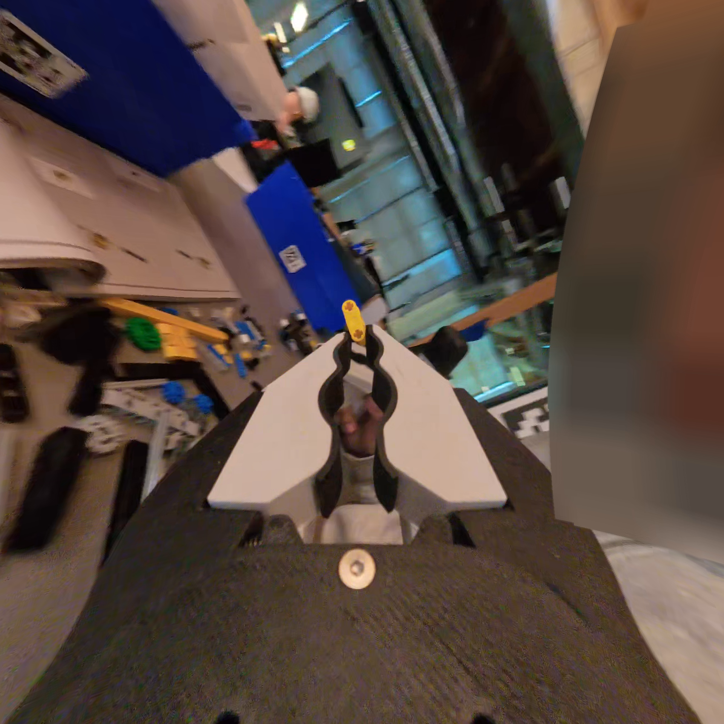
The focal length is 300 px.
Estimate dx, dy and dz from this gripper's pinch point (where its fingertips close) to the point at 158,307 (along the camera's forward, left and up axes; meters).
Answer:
(0.060, 0.142, 0.024)

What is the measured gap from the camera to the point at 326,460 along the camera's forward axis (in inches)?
2.86

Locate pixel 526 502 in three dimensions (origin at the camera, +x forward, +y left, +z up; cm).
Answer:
(6.4, -3.5, -3.0)

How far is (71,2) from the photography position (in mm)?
146

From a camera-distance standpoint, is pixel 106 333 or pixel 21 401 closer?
pixel 21 401

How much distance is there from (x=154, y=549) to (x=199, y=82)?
0.933ft

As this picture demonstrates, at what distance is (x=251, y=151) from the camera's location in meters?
2.40

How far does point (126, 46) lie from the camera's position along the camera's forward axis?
6.82 inches

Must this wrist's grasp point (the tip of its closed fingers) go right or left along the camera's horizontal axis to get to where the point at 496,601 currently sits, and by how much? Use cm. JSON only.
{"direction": "right", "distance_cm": 2.1}

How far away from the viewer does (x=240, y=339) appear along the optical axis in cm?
29.7

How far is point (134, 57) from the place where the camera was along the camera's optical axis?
180 mm

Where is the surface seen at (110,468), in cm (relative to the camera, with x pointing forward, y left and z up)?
(13.4, 11.1, -4.7)

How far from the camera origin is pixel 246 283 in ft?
1.23

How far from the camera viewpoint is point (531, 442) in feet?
1.29

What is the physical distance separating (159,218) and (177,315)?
0.325ft

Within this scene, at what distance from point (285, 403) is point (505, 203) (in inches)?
205.03

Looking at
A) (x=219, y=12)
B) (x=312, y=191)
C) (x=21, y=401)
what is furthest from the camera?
(x=312, y=191)

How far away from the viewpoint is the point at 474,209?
4983 millimetres

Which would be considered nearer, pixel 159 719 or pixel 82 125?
pixel 159 719

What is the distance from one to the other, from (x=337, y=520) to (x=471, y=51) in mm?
5404

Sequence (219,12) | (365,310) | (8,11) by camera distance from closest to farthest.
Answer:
1. (8,11)
2. (219,12)
3. (365,310)

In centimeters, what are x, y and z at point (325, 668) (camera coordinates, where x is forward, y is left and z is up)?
(4.0, 0.5, -4.1)

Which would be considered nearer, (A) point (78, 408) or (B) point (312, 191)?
(A) point (78, 408)

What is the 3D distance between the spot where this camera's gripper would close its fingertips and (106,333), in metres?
0.13

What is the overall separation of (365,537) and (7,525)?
0.25 meters

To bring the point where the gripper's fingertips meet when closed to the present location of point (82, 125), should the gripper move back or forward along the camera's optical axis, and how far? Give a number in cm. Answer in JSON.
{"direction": "forward", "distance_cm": 5.6}

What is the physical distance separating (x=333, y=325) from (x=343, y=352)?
453 millimetres
